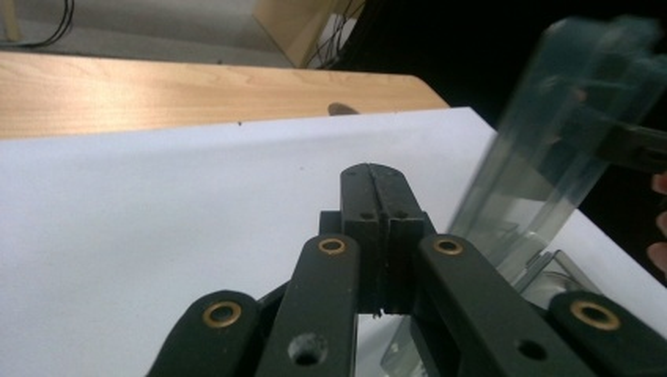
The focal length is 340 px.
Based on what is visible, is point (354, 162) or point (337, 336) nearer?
point (337, 336)

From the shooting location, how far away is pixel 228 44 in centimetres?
165.3

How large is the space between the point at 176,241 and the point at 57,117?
0.124 m

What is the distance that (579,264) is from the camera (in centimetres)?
35.1

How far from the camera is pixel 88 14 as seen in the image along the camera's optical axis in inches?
52.00

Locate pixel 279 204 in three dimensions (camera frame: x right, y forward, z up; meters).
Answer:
(-0.034, 0.217, -0.010)

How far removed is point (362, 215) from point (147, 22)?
1762mm

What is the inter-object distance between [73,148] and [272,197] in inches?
4.30

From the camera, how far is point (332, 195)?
0.810ft

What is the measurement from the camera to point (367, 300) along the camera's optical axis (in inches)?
3.31

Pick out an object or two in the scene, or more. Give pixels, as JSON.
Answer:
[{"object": "lid", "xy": [551, 148]}]

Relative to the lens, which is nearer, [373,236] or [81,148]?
[373,236]

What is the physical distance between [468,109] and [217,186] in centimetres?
42.0

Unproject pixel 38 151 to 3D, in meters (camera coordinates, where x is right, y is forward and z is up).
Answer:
(-0.146, 0.167, 0.018)

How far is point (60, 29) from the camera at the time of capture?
1189 mm

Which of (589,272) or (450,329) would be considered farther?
(589,272)

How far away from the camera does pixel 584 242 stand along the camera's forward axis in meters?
0.388

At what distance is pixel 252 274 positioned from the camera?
0.177m
